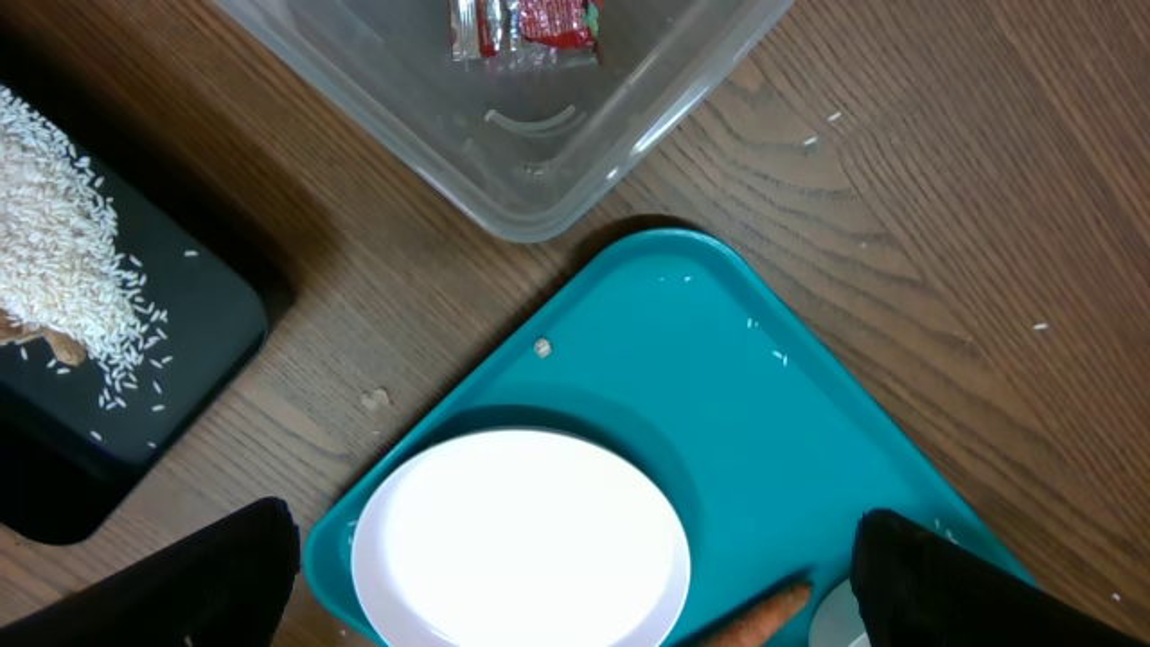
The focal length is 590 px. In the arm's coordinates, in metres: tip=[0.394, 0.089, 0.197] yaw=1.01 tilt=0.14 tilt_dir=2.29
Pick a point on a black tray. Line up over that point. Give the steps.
Black tray: pixel (69, 473)
Where the gripper would land: (558, 264)
Gap right in the image: about -0.267 m
Gap up in the image: about -0.116 m
Image right, in the arm's axes = (cos(yaw), sin(yaw)) = (cos(1.01), sin(1.01)) = (0.532, 0.847)
Image up, in the arm's axes = (-sin(yaw), cos(yaw)) = (-0.847, 0.532)
Move = gap right * image right + gap up * image up = -0.267 * (0.532, 0.847) + (-0.116) * (-0.847, 0.532) = (-0.044, -0.288) m
Target = tip + move = (0.394, 0.089) + (-0.044, -0.288) = (0.350, -0.199) m
Length of the move = sqrt((-0.044)^2 + (-0.288)^2) = 0.291 m
Lined up already (within 0.02 m)? 0.291 >= 0.02, so no
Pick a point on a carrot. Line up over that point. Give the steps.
Carrot: pixel (764, 619)
Where the gripper would land: (558, 264)
Gap right in the image: about 0.121 m
Gap up in the image: about -0.209 m
Image right, in the arm's axes = (cos(yaw), sin(yaw)) = (cos(1.01), sin(1.01)) = (0.532, 0.847)
Image up, in the arm's axes = (-sin(yaw), cos(yaw)) = (-0.847, 0.532)
Move = gap right * image right + gap up * image up = 0.121 * (0.532, 0.847) + (-0.209) * (-0.847, 0.532) = (0.241, -0.009) m
Target = tip + move = (0.394, 0.089) + (0.241, -0.009) = (0.635, 0.080) m
Length of the move = sqrt(0.241^2 + (-0.009)^2) = 0.241 m
Lined up already (within 0.02 m)? 0.241 >= 0.02, so no
